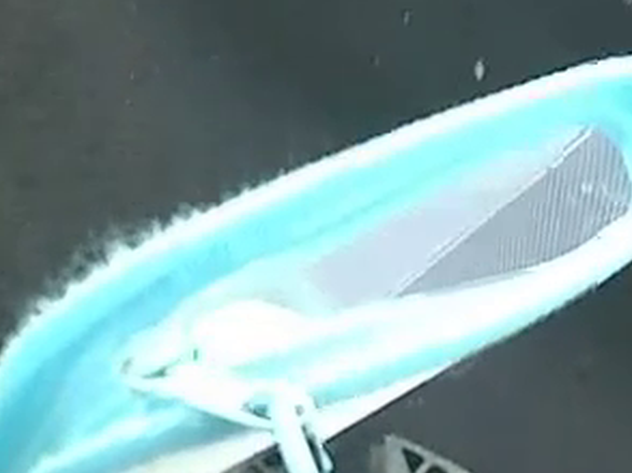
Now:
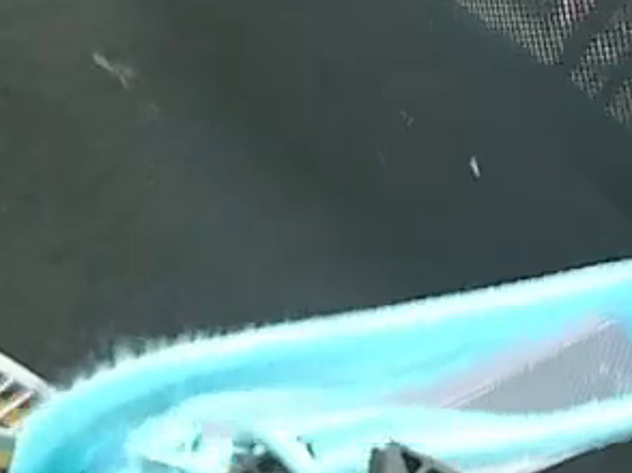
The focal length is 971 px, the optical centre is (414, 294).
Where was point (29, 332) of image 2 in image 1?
out of view
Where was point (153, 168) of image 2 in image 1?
[128, 80]
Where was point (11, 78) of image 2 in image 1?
out of view
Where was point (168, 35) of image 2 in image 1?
out of view
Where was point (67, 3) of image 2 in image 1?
out of view
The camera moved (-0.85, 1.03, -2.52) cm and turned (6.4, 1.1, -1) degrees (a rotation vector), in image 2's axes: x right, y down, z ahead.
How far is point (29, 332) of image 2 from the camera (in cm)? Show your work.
In image 1: out of view, so can't triangulate
Estimated depth ≈ 36.4 cm
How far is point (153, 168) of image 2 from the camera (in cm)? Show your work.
In image 1: (128, 80)
Lens distortion: small
Without the rotation = (128, 80) rotated by (-6.4, -1.1, 1) degrees = (116, 186)
Shift in x = 116 - 153 = -37 px
Pixels from centre = 116 - 414 = -298 px
Depth = (focal length · move right - pixels from centre · move ahead) / shift = (971 · (-0.85) - (-298) · (-2.52)) / (-37) = (-825.35 - 750.96) / (-37) = -1576.31 / (-37) = 42.6 cm
